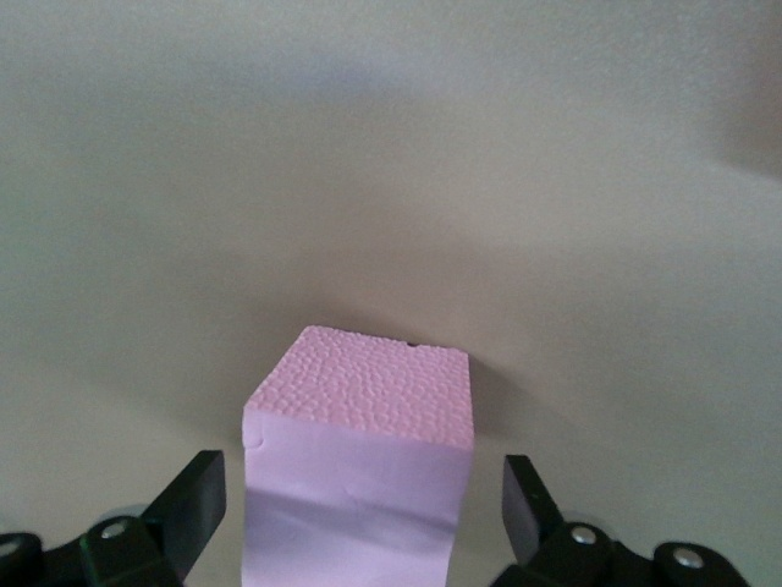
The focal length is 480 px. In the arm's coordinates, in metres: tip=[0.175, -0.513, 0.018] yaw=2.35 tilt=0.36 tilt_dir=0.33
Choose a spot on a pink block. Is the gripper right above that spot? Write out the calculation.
Pink block: at (361, 459)
Where the gripper would land: (365, 477)
Gap right in the image ≈ 0.008 m
Gap up in the image ≈ 0.039 m
Image right, in the arm's axes = (cos(yaw), sin(yaw)) = (cos(2.35), sin(2.35)) = (-0.703, 0.711)
Image up, in the arm's axes = (-sin(yaw), cos(yaw)) = (-0.711, -0.703)
Move = gap right × image right + gap up × image up = 0.008 × (-0.703, 0.711) + 0.039 × (-0.711, -0.703) = (-0.033, -0.022) m
New position = tip + move = (0.175, -0.513) + (-0.033, -0.022) = (0.142, -0.535) m
Length of the move = √((-0.033)² + (-0.022)²) = 0.040 m
Lined up (within 0.02 m)? 0.040 ≥ 0.02, so no
